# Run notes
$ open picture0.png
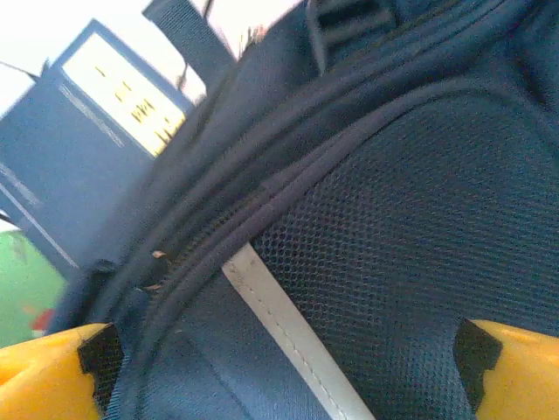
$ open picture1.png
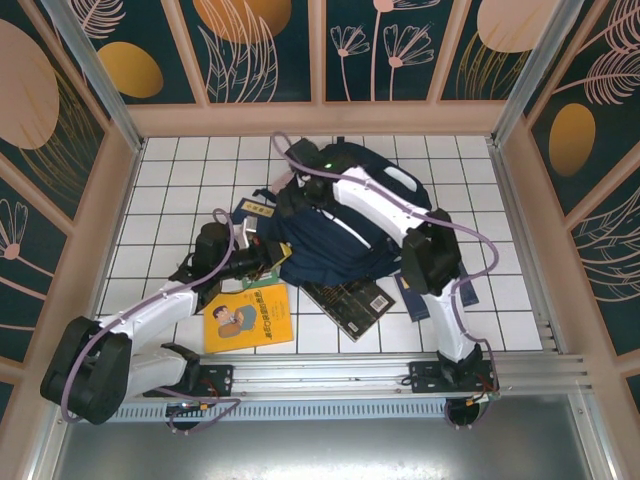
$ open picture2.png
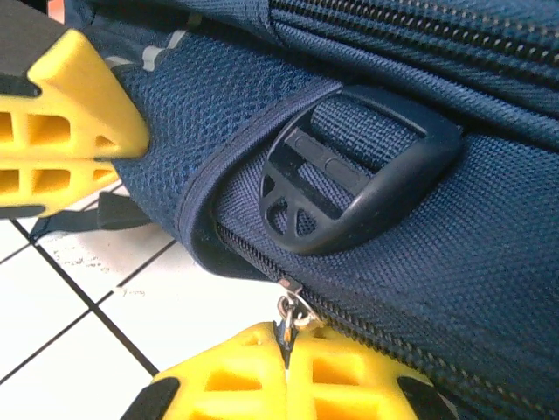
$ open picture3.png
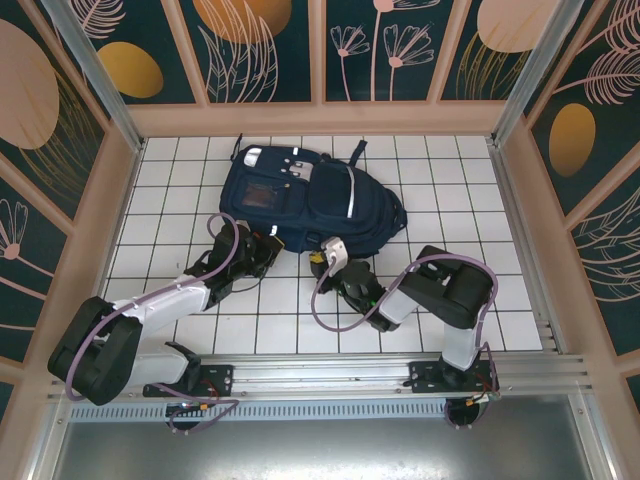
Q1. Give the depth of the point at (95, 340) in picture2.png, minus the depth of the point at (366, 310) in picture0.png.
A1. 4.5 centimeters

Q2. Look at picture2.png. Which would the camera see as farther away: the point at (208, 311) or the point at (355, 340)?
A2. The point at (208, 311)

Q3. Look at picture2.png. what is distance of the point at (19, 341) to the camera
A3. 18.8 centimeters

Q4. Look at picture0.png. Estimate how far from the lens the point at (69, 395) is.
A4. 7.3 centimeters

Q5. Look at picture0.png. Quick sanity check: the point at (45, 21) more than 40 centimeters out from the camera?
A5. No

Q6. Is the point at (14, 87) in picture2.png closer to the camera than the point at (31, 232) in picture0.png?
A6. Yes

